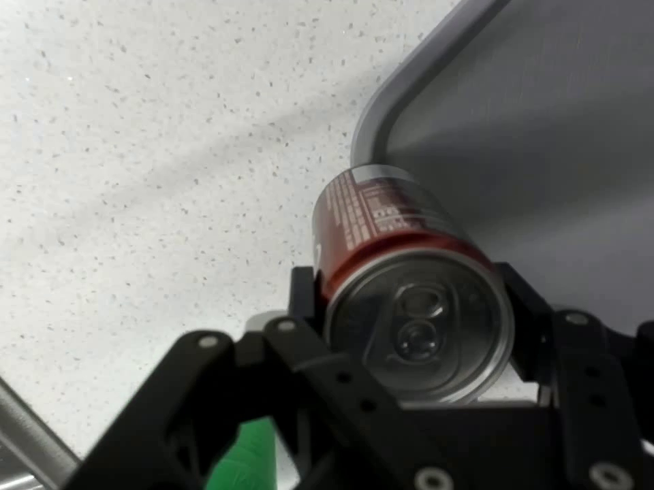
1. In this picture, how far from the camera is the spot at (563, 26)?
about 247 mm
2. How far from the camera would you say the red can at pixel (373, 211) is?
about 162 mm
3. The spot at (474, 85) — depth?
about 259 mm
